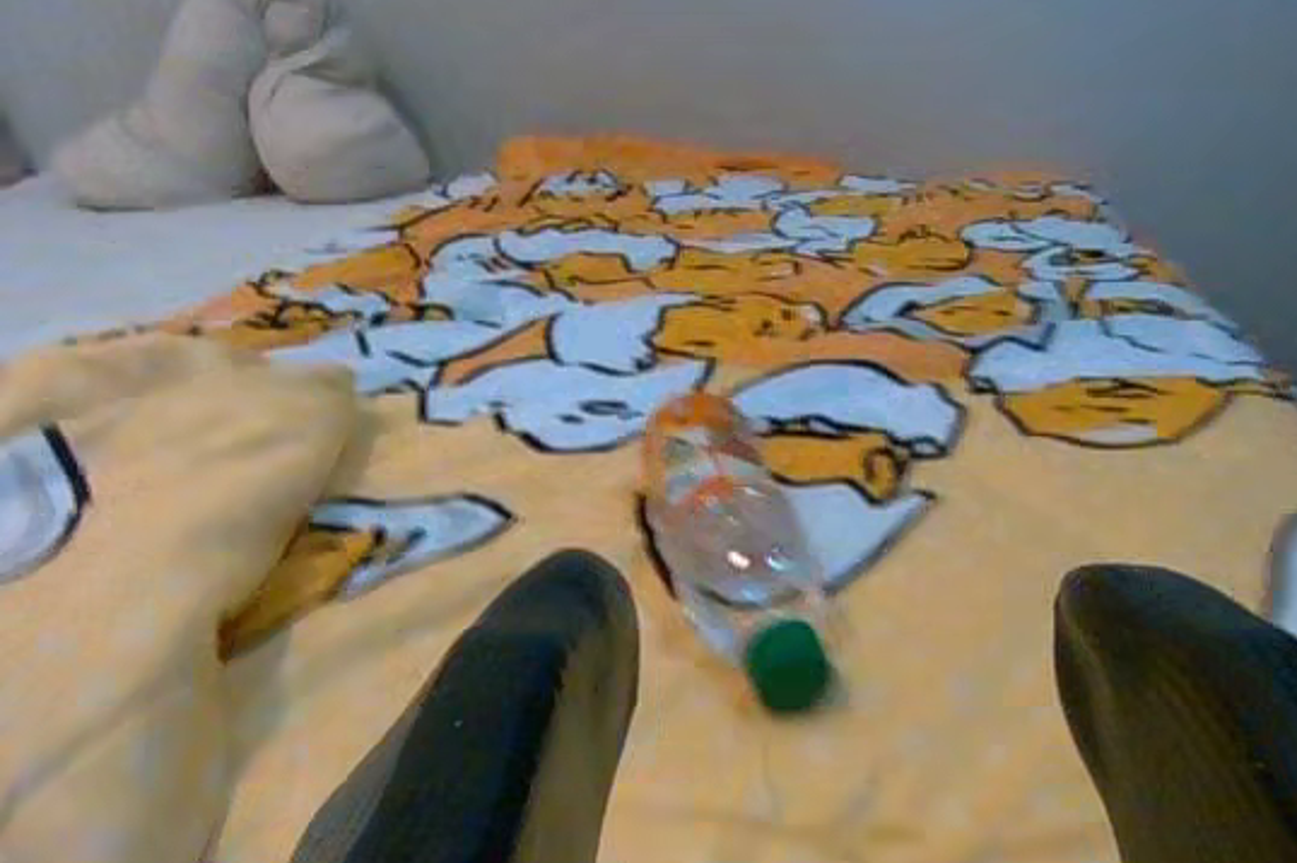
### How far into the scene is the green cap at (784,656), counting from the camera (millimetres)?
339 millimetres

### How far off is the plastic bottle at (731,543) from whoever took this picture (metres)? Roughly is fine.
0.40 metres

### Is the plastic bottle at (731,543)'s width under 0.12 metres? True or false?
true

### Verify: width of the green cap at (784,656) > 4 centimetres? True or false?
false

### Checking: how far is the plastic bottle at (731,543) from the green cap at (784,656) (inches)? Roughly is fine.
3 inches

